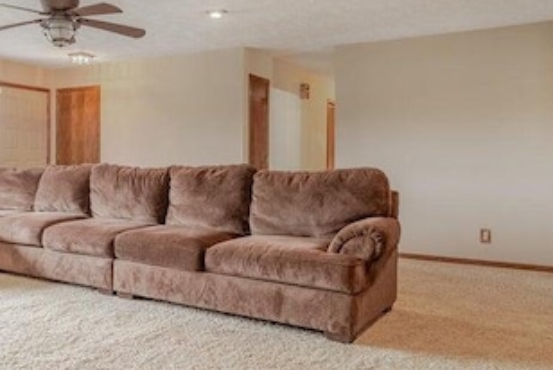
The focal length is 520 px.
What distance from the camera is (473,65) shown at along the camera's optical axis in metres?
5.69

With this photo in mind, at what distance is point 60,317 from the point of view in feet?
10.3

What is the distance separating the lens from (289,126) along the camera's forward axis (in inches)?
308

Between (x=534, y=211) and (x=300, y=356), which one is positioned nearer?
(x=300, y=356)

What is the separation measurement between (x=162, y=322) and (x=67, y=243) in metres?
1.22

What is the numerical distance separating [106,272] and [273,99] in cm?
415

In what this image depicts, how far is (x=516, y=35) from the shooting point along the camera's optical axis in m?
5.54

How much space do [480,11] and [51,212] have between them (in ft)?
14.1

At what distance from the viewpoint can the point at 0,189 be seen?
4884 mm

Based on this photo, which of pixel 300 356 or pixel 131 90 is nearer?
pixel 300 356

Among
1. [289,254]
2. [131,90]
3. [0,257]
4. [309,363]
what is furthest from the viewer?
[131,90]

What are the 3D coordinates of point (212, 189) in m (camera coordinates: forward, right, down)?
(4.06, -0.52, 0.03)

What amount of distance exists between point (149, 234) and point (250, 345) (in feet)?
3.88

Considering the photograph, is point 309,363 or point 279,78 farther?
point 279,78

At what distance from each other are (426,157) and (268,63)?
2.25 meters

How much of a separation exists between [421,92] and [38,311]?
14.6 feet

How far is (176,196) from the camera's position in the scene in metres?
4.18

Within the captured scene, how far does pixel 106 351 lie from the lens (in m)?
2.64

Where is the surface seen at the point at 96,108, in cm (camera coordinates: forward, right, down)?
(702, -260, -109)

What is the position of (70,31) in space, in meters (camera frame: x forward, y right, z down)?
(3.37, -1.44, -1.08)

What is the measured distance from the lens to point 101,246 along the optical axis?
3735 mm

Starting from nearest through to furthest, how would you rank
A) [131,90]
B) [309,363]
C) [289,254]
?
[309,363], [289,254], [131,90]

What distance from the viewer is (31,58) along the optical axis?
6479 mm
